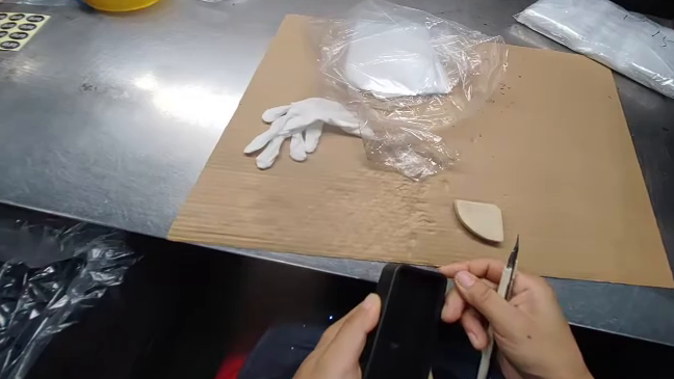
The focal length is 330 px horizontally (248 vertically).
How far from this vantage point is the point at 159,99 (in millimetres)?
441

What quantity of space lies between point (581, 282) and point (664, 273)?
104 mm

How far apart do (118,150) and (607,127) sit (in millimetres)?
633

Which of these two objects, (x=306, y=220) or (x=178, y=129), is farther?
(x=178, y=129)

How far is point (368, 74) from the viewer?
0.42 m

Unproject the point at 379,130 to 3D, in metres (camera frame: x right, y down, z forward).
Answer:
(0.051, -0.093, 0.387)

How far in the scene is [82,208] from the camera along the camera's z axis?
16.31 inches

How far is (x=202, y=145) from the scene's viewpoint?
42.1cm

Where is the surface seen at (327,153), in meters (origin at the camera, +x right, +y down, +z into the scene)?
(-0.010, -0.058, 0.406)

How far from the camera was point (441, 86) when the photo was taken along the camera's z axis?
41.1 centimetres

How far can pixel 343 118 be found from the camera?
1.296 ft

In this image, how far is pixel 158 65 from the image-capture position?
17.98 inches

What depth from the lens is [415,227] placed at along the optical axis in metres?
0.38

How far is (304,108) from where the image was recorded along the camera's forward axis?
39.9 cm

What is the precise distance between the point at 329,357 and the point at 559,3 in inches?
26.40

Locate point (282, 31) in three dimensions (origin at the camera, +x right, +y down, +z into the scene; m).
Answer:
(-0.085, -0.310, 0.459)

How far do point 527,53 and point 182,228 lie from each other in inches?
21.73

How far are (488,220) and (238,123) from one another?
1.093 feet

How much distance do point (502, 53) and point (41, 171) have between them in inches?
21.46

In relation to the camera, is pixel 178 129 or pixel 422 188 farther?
pixel 178 129

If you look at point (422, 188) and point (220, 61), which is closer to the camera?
point (422, 188)
